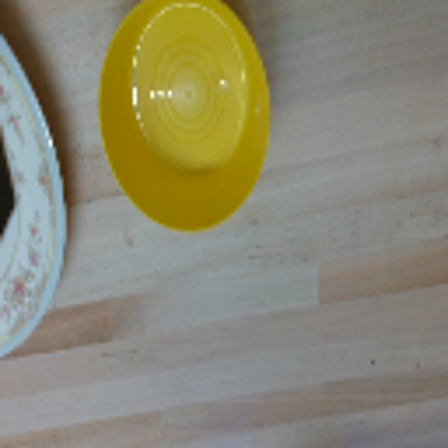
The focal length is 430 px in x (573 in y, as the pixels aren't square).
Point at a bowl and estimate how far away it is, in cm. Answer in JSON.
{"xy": [187, 110], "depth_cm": 32.1}
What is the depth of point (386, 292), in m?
0.39
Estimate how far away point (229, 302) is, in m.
0.39
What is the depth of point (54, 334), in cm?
40.5
